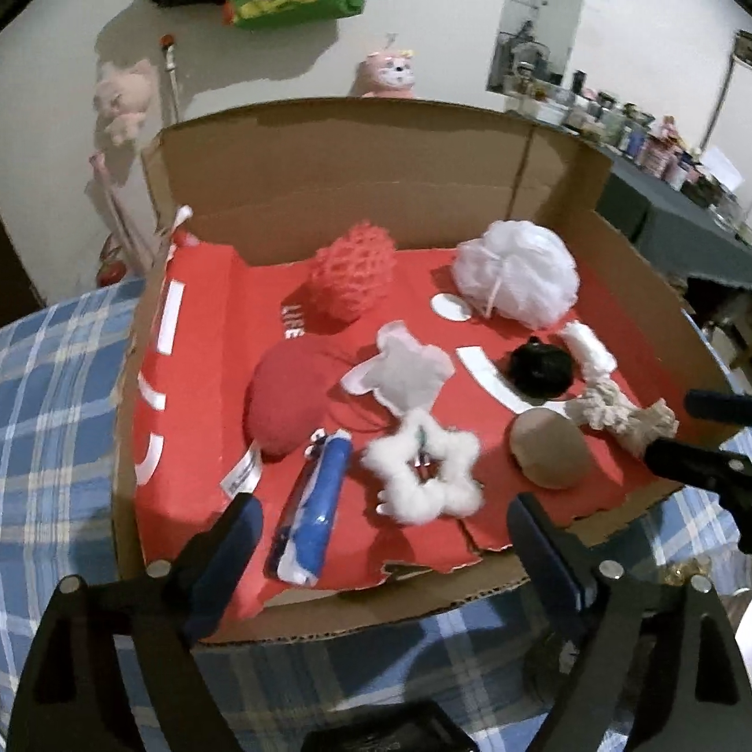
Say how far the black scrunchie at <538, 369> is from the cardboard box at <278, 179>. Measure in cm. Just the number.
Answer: 22.0
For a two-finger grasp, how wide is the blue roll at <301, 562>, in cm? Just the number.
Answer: 1.8
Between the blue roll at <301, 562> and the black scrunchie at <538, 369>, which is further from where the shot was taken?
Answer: black scrunchie
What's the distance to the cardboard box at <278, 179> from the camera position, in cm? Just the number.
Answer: 21.0
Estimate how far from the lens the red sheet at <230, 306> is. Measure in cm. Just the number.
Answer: 21.7
